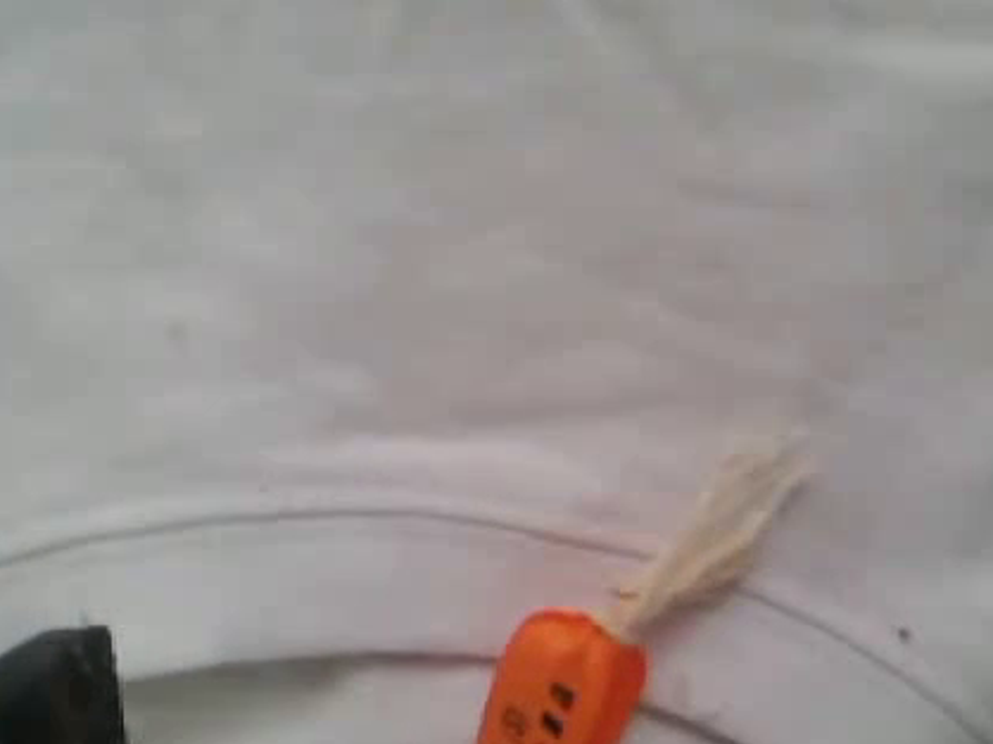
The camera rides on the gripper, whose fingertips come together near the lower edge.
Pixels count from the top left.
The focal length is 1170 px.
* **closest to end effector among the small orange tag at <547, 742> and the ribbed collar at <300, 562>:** small orange tag
